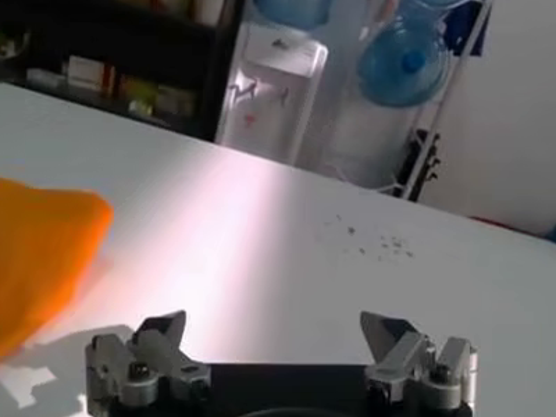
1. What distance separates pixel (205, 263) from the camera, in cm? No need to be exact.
40 cm
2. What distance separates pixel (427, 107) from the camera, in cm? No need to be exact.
186 cm
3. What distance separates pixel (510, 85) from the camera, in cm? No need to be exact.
184 cm
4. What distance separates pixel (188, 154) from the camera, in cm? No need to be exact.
61 cm
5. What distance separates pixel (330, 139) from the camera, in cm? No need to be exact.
193 cm
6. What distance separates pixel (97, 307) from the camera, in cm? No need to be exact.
31 cm
